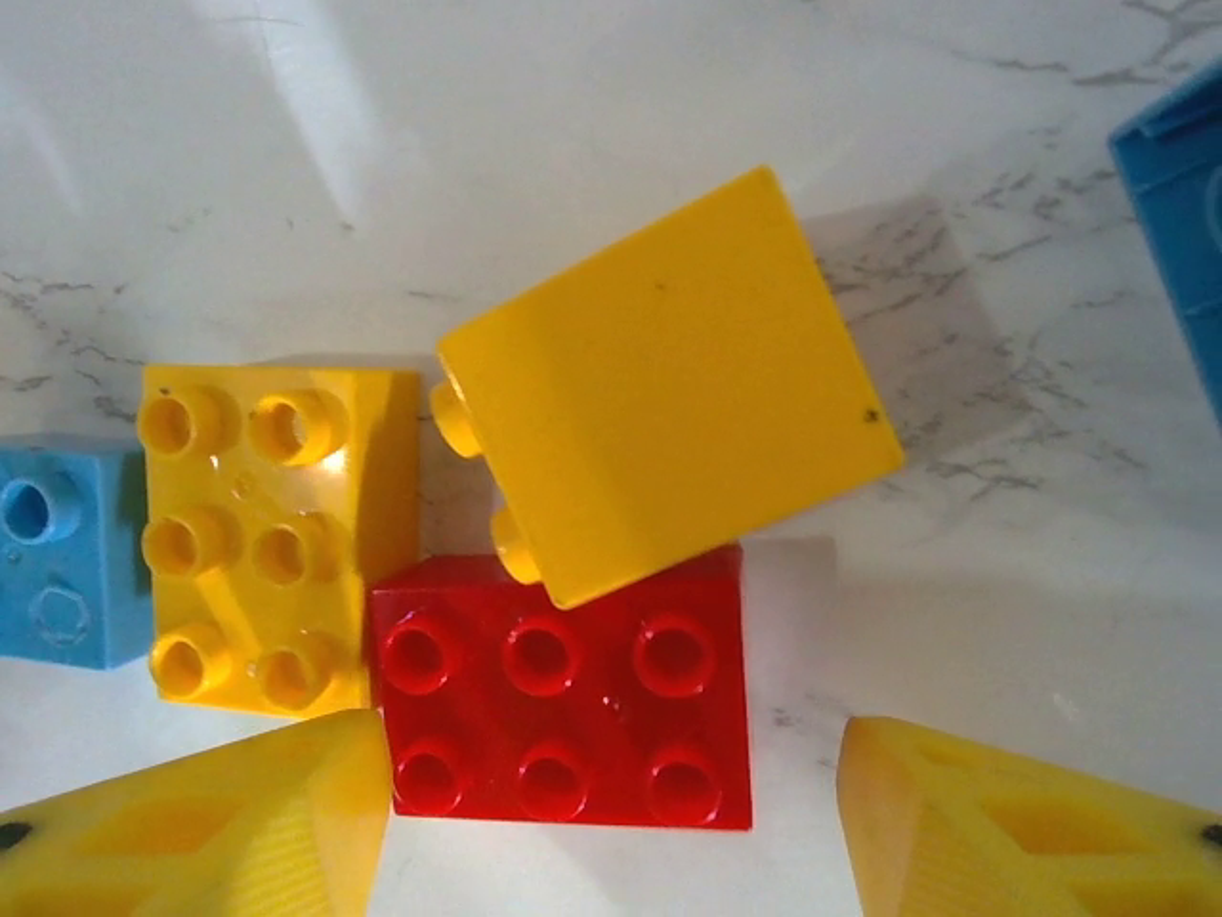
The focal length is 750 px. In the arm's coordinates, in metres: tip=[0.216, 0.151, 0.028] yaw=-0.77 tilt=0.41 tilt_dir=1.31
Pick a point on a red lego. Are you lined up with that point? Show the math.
Red lego: pixel (596, 715)
Going straight down, the gripper lands at: (615, 754)
Gap right in the image ≈ -0.001 m
Gap up in the image ≈ 0.006 m
Image right, in the arm's axes = (cos(yaw), sin(yaw)) = (cos(-0.77), sin(-0.77)) = (0.718, -0.696)
Image up, in the arm's axes = (-sin(yaw), cos(yaw)) = (0.696, 0.718)
Move = gap right × image right + gap up × image up = -0.001 × (0.718, -0.696) + 0.006 × (0.696, 0.718) = (0.003, 0.005) m
Target = tip + move = (0.216, 0.151) + (0.003, 0.005) = (0.219, 0.156) m
Distance to move = √(0.003² + 0.005²) = 0.006 m
Lined up (within 0.02 m)? 0.006 < 0.02, so yes
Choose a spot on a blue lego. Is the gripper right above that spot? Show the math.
Blue lego: pixel (73, 574)
Going straight down, the gripper lands at: (615, 754)
Gap right in the image ≈ -0.077 m
Gap up in the image ≈ 0.020 m
Image right, in the arm's axes = (cos(yaw), sin(yaw)) = (cos(-0.77), sin(-0.77)) = (0.718, -0.696)
Image up, in the arm's axes = (-sin(yaw), cos(yaw)) = (0.696, 0.718)
Move = gap right × image right + gap up × image up = -0.077 × (0.718, -0.696) + 0.020 × (0.696, 0.718) = (-0.041, 0.068) m
Target = tip + move = (0.216, 0.151) + (-0.041, 0.068) = (0.175, 0.219) m
Distance to move = √((-0.041)² + 0.068²) = 0.079 m
Lined up (within 0.02 m)? 0.079 ≥ 0.02, so no
